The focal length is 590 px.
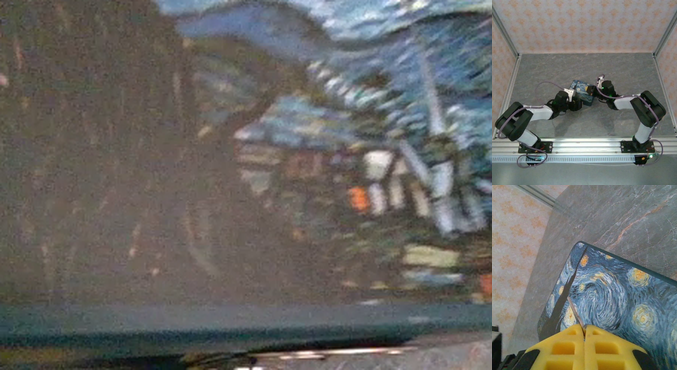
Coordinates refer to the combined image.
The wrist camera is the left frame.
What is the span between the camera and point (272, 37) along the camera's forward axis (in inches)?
2.74

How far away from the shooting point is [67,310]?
51mm

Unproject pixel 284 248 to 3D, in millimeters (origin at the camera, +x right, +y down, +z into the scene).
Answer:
(4, 7, 62)

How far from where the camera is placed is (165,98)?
6.1 cm

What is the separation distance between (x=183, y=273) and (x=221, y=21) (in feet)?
0.096

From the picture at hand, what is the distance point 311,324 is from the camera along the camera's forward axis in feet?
0.200

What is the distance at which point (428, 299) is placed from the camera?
6.8 centimetres

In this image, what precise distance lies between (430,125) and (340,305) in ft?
0.095

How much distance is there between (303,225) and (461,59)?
3.9 cm

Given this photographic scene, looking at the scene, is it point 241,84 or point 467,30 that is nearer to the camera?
point 241,84

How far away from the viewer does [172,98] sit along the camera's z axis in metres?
0.061

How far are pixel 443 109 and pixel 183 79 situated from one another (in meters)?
0.037

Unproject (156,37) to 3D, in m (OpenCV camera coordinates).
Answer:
(-0.009, -0.015, 0.062)

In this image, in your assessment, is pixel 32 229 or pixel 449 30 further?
pixel 449 30

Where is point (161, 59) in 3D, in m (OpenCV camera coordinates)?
(-0.009, -0.013, 0.062)

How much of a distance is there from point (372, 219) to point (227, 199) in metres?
0.018

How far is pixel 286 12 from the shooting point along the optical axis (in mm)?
72

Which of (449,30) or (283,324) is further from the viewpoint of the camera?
(449,30)

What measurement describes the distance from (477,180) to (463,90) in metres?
0.013

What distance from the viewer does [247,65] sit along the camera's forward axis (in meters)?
0.067

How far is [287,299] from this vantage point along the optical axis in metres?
0.060
